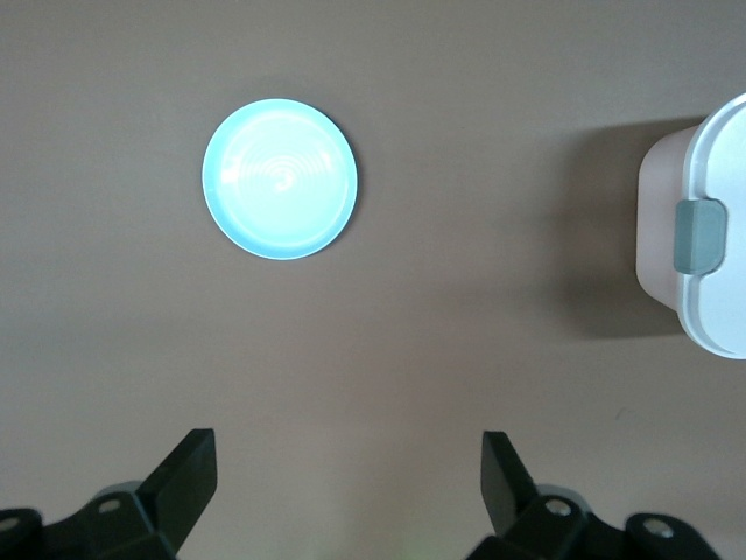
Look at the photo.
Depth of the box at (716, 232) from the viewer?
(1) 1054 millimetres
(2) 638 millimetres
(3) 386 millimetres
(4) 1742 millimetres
3
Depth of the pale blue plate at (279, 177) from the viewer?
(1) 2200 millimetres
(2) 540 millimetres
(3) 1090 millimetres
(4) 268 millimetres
2
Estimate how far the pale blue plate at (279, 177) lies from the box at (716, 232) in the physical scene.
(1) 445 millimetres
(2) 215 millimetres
1
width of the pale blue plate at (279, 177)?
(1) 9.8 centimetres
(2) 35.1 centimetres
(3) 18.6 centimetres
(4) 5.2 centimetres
3
